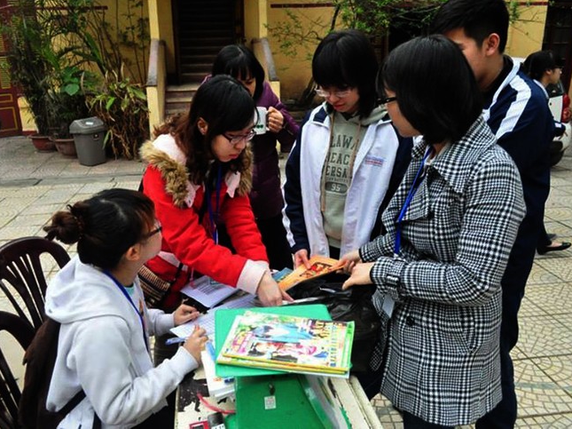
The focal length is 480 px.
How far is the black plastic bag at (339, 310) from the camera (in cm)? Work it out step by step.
Edge pixels: (298, 283), (367, 370)
Actual size ≈ 33.1 cm
Size in the image = sqrt((367 - 298)^2 + (370 - 283)^2) = 111 px
Distance from the camera = focal length * actual size / size in the image = 480 * 33.1 / 111 = 143.1 cm
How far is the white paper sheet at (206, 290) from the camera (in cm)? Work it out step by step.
Edge pixels: (181, 292), (237, 289)
Actual size ≈ 20.1 cm
Size in the image = sqrt((237 - 181)^2 + (292 - 289)^2) = 56 px
Distance from the camera = focal length * actual size / size in the image = 480 * 20.1 / 56 = 172.3 cm
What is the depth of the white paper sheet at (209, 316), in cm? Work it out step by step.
Edge pixels: (166, 344), (256, 300)
Actual size ≈ 32.1 cm
Size in the image = sqrt((256 - 166)^2 + (344 - 300)^2) = 100 px
Distance from the camera = focal length * actual size / size in the image = 480 * 32.1 / 100 = 154.1 cm
